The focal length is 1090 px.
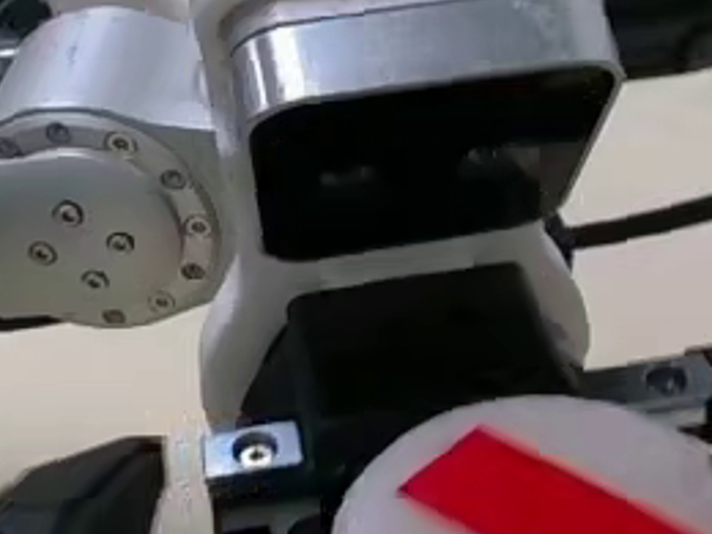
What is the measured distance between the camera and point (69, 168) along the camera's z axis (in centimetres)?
21.8

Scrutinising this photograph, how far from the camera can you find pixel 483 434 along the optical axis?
101mm

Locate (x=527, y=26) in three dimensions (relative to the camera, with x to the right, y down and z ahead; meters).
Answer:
(0.018, -0.025, 0.114)

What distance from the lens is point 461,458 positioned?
0.098 meters

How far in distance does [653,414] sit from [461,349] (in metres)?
0.027

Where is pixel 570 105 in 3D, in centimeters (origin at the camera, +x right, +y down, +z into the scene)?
(2.3, -1.7, 12.0)

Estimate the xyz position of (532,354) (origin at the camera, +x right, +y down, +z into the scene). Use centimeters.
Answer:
(2.4, 1.2, 14.5)

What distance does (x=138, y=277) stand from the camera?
0.233 m

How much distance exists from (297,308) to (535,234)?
0.115 feet

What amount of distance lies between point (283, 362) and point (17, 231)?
0.094 metres

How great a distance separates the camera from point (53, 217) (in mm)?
222

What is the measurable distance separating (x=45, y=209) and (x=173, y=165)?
2.8cm

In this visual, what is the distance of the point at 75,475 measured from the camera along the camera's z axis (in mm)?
86

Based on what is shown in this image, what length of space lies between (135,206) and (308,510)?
10.6cm

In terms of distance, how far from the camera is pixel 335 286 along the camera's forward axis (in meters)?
0.154

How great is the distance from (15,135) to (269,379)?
9.0 cm

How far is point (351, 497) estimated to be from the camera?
0.322 feet

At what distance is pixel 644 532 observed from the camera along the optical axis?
0.090m
